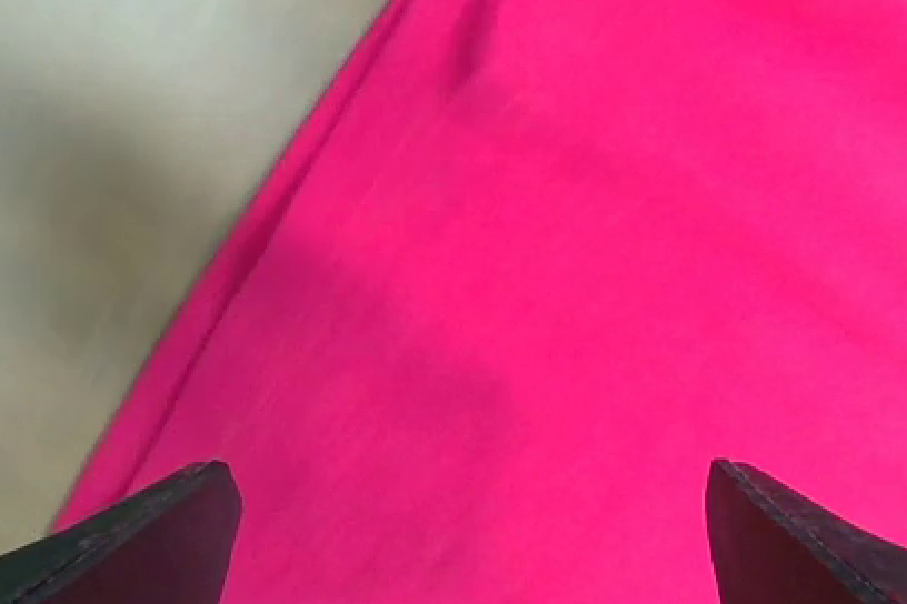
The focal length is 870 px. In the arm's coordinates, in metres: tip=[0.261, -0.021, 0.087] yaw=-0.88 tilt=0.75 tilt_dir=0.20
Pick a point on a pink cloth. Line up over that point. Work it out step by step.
Pink cloth: pixel (659, 194)
Going straight down, the gripper lands at: (354, 379)
Error right in the image: about 0.086 m
Error up in the image: about 0.044 m
Image right, in the arm's axes = (cos(yaw), sin(yaw)) = (cos(-0.88), sin(-0.88)) = (0.637, -0.771)
Image up, in the arm's axes = (-sin(yaw), cos(yaw)) = (0.771, 0.637)
Move = error right * image right + error up * image up = 0.086 * (0.637, -0.771) + 0.044 * (0.771, 0.637) = (0.089, -0.038) m
Goal = tip + move = (0.261, -0.021) + (0.089, -0.038) = (0.350, -0.059) m
Length of the move = sqrt(0.089^2 + (-0.038)^2) = 0.097 m
Lined up to begin with (within 0.02 m)? 0.097 >= 0.02, so no
